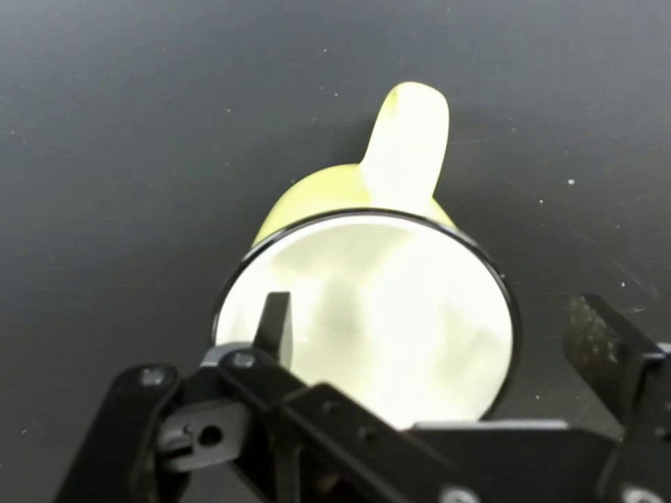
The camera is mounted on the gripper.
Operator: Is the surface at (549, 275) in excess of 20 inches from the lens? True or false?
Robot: False.
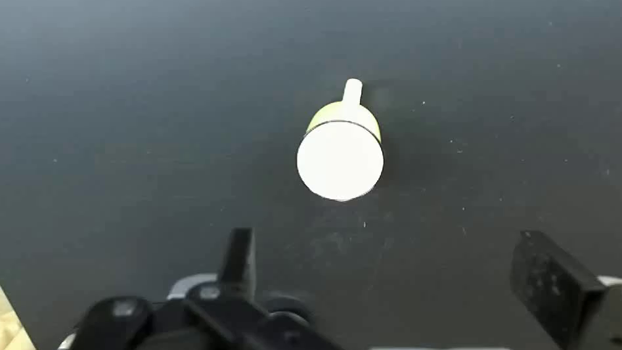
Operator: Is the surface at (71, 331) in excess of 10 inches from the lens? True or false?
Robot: True.
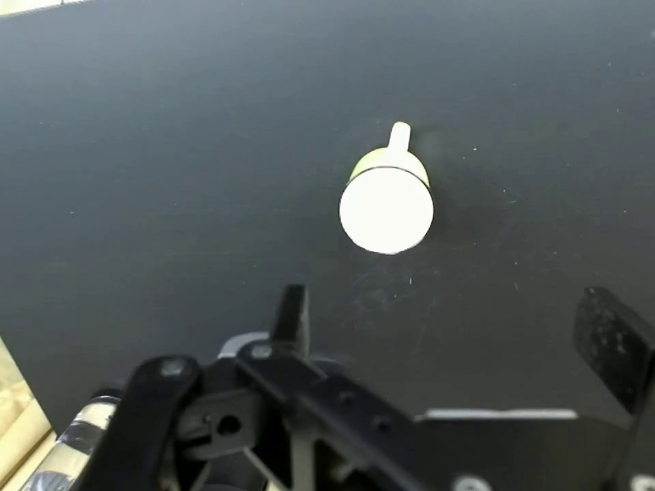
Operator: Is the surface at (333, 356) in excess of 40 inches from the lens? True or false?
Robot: False.
